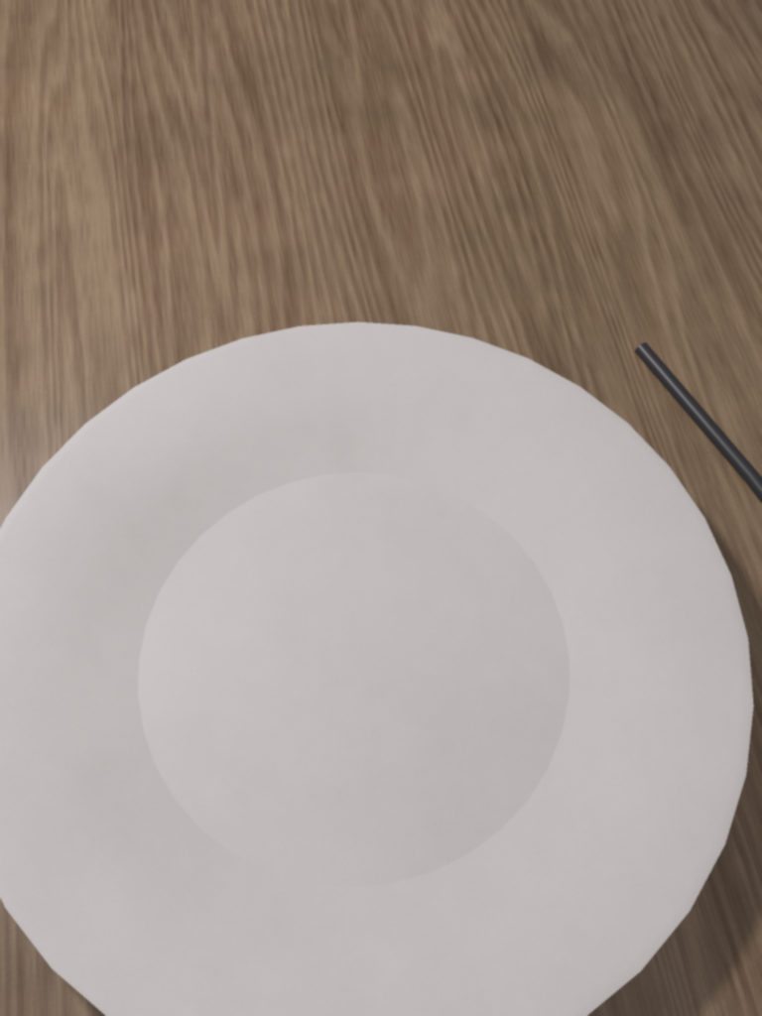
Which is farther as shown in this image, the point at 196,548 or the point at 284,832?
the point at 196,548

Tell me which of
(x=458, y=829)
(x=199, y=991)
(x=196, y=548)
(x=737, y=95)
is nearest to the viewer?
(x=199, y=991)

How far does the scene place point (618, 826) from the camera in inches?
11.62

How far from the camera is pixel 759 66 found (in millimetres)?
462

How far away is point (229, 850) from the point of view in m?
0.302

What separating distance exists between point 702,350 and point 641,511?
89 mm

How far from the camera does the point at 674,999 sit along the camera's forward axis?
0.286 metres

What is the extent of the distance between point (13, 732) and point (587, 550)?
0.624 ft

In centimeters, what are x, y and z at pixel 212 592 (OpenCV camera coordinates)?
(-5.6, 2.8, 34.1)

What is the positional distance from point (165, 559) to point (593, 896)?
17.2cm

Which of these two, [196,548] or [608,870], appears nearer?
[608,870]

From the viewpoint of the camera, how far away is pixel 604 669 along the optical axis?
32.3 centimetres

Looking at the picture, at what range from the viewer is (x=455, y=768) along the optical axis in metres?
0.313

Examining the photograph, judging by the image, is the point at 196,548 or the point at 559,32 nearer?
the point at 196,548

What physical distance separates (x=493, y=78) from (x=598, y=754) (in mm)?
308

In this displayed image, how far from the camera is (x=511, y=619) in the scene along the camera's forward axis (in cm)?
33.5

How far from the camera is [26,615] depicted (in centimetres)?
32.3

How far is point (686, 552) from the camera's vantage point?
32.8cm

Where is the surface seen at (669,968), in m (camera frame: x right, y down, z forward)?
(0.082, 0.131, 0.290)

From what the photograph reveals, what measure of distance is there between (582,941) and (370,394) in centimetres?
19.0

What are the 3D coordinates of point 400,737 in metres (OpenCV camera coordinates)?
(0.006, 0.071, 0.317)

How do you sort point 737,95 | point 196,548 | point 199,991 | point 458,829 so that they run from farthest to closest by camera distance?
point 737,95
point 196,548
point 458,829
point 199,991

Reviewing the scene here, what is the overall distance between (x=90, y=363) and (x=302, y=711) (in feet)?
0.532
